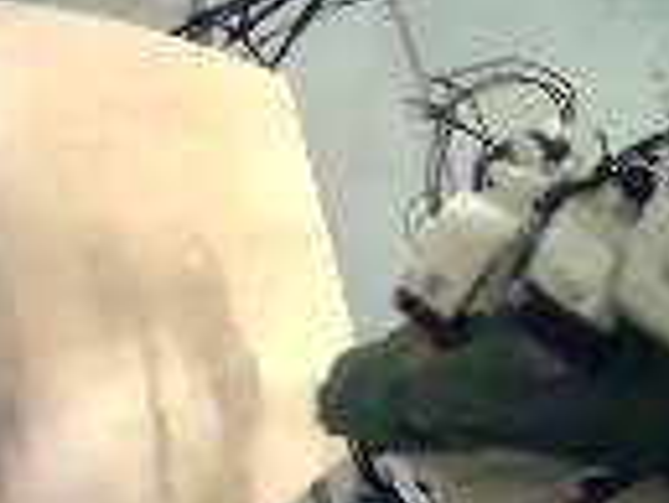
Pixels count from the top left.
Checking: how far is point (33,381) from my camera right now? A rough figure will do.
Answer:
~30 centimeters
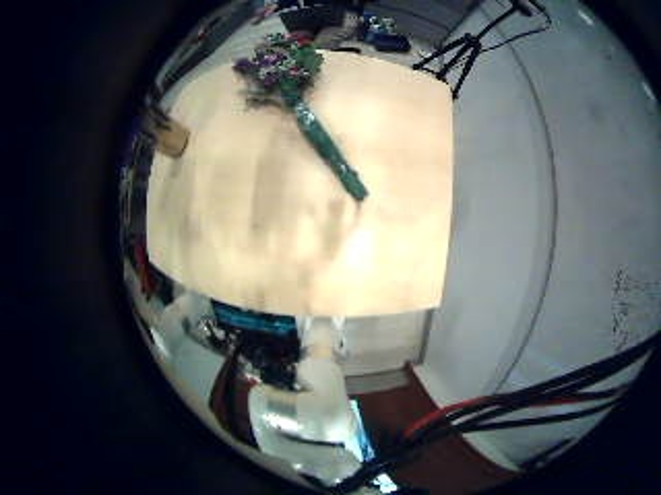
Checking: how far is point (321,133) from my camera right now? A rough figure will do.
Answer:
~27 centimeters
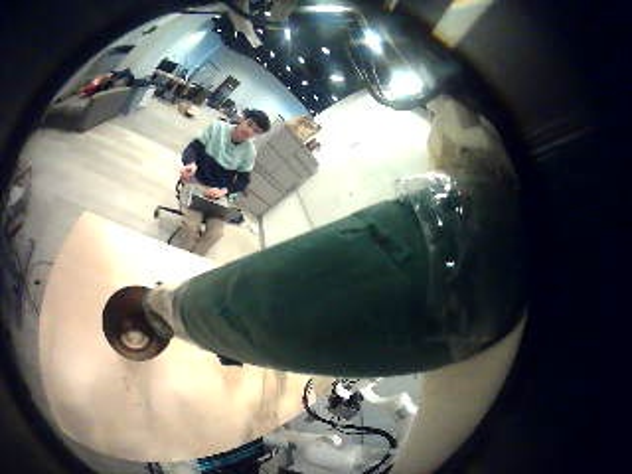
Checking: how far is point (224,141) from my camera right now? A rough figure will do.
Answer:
~84 centimeters
